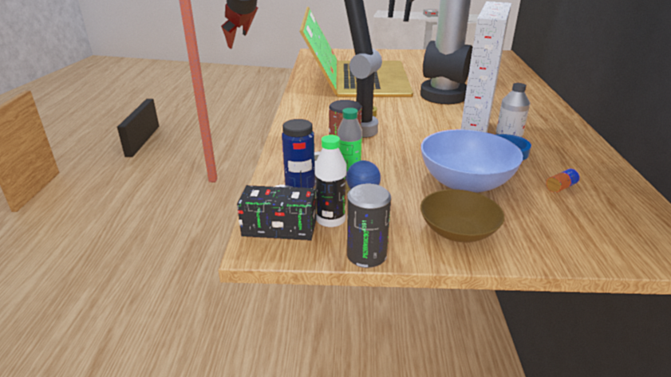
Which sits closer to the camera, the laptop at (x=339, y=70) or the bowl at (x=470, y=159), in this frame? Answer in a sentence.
In the comparison between the laptop at (x=339, y=70) and the bowl at (x=470, y=159), the closer to the camera is the bowl.

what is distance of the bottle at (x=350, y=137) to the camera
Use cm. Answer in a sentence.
Looking through the camera, the bottle at (x=350, y=137) is about 95 cm away.

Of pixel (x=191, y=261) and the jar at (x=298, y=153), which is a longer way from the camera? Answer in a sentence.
Between pixel (x=191, y=261) and the jar at (x=298, y=153), the one lying at greater depth is pixel (x=191, y=261).

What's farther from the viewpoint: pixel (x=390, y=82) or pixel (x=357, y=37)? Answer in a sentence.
Of the two, pixel (x=390, y=82) and pixel (x=357, y=37), the farther is pixel (x=390, y=82).

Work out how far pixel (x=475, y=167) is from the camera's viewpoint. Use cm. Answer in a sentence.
Pixel (x=475, y=167) has a depth from the camera of 102 cm.

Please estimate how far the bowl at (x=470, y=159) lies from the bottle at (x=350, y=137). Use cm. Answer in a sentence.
The distance of the bowl at (x=470, y=159) from the bottle at (x=350, y=137) is about 28 cm.

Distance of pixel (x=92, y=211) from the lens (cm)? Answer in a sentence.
The depth of pixel (x=92, y=211) is 250 cm.

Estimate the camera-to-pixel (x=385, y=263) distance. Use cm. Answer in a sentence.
In camera coordinates, pixel (x=385, y=263) has a depth of 76 cm.

